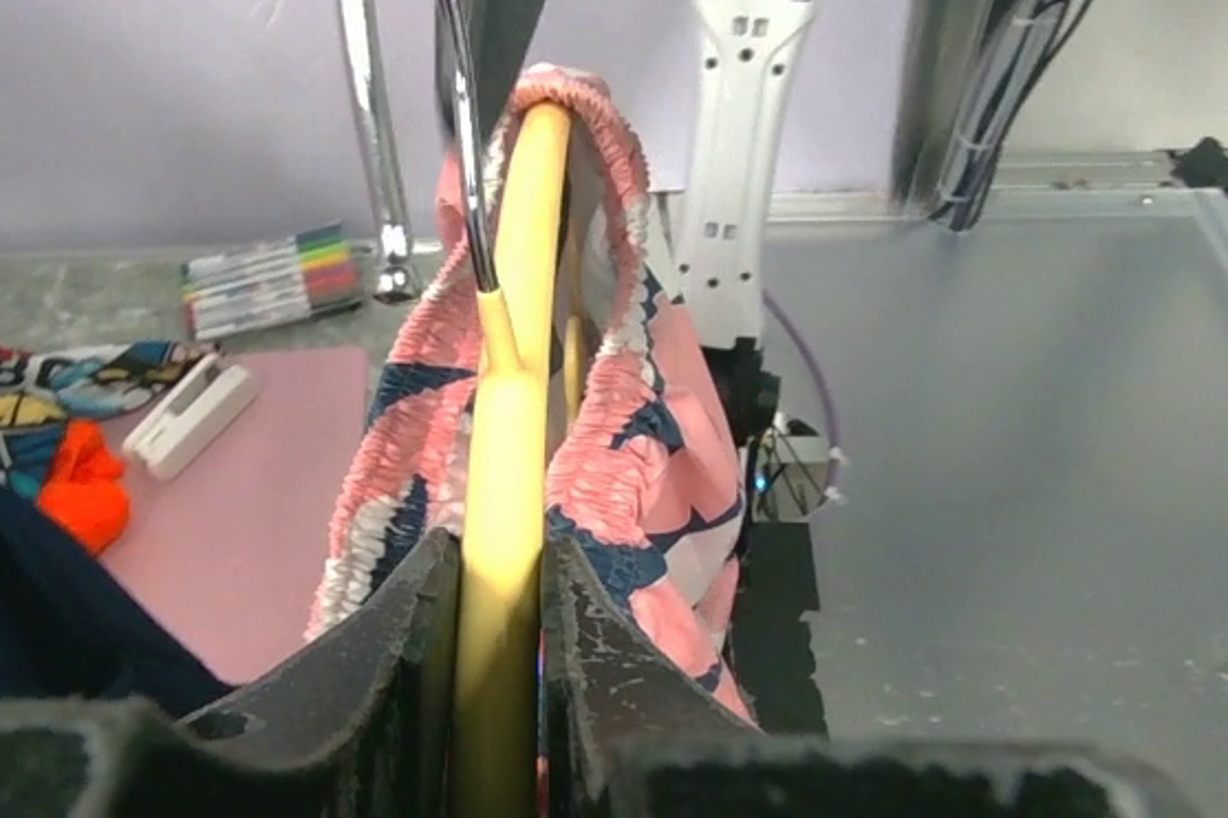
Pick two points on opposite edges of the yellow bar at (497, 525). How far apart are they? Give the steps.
Real size: about 1.1 cm
Opposite edges: (464, 524), (544, 528)
Apparent size = sqrt((544 - 464)^2 + (528 - 524)^2) = 80 px
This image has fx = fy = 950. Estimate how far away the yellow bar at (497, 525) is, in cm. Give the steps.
Depth = focal length * real size / apparent size = 950 * 1.1 / 80 = 13.1 cm
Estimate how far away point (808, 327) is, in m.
0.758
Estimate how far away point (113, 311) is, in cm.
80.3
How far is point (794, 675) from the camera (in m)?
0.589
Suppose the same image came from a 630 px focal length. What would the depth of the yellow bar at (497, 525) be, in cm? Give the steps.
Depth = focal length * real size / apparent size = 630 * 1.1 / 80 = 8.7 cm
